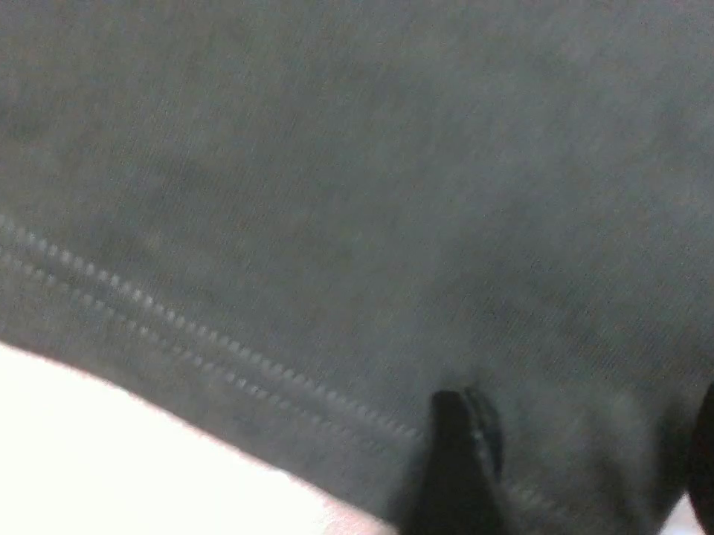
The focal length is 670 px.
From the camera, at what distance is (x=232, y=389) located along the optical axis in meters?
0.146

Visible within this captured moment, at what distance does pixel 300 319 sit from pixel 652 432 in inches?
3.06

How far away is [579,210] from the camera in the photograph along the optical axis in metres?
0.133

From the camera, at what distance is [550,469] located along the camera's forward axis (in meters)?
0.145

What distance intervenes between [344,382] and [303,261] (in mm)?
28

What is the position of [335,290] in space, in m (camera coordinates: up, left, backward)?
(-0.005, 0.005, -0.139)

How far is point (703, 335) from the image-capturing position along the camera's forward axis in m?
0.138

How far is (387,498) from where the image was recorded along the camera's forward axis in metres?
0.151

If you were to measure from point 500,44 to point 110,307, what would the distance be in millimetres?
95

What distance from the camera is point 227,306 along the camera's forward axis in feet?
0.464

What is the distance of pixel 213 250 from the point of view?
13.9 cm

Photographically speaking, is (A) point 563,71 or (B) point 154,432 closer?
(A) point 563,71

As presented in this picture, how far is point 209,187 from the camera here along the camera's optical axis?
136mm

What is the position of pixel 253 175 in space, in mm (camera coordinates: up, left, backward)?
(18, 21, -134)

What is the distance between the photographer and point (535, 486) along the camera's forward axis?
0.479 ft

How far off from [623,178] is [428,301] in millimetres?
44

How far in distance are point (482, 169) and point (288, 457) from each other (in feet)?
0.248

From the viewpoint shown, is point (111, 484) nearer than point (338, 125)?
No

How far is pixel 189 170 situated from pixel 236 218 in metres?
0.013

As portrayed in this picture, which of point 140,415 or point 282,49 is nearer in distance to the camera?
point 282,49

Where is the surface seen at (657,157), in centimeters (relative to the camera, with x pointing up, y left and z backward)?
(2.1, -5.7, -13.0)
